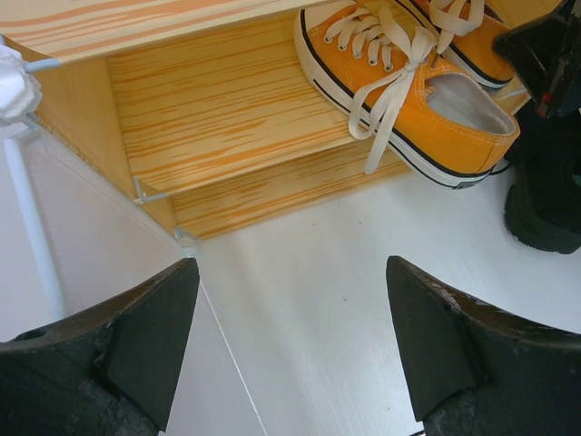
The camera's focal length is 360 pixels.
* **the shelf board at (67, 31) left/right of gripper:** left
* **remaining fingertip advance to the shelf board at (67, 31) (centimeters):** 8.5
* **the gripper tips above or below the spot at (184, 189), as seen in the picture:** below
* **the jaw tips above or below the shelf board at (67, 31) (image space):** below
